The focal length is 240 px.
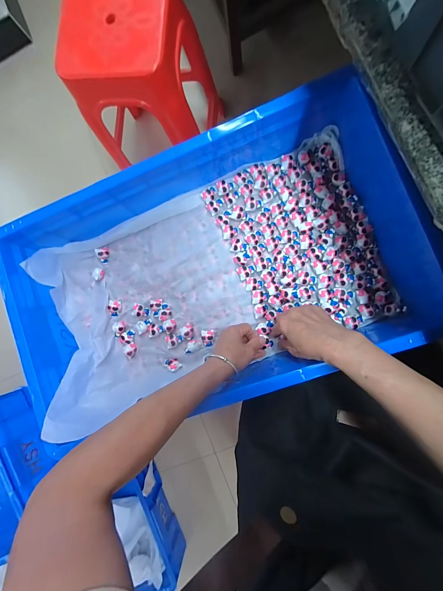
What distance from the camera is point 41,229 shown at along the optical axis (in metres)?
0.446

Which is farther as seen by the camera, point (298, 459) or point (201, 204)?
point (201, 204)

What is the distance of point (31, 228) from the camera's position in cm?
43.7

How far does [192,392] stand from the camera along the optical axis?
0.322 m

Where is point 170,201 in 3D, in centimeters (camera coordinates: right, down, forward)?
(-10.3, -19.0, 49.1)

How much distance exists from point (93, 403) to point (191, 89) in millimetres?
1234

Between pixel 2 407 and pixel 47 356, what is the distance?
0.477 metres

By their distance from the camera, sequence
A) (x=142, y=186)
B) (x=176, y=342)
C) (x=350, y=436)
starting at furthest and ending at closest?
(x=176, y=342)
(x=142, y=186)
(x=350, y=436)

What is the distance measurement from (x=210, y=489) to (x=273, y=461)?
31.44 inches

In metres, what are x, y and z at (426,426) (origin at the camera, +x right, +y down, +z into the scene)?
(0.201, 0.129, 0.238)

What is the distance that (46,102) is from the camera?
4.269ft

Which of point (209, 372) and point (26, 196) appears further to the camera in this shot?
point (26, 196)

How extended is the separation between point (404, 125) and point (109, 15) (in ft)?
2.430

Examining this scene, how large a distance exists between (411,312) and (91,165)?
1.802 m

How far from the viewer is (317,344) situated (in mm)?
312

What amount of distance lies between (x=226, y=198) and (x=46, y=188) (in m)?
1.461

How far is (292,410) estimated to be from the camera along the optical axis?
1.318 ft

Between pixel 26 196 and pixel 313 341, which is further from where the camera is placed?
pixel 26 196

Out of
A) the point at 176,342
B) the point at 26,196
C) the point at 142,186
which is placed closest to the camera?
the point at 142,186

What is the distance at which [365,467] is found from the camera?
1.095 ft

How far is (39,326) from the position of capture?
0.441 meters

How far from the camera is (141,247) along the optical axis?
509 mm

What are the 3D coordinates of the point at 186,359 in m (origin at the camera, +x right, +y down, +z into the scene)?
(-0.070, 0.127, 0.483)
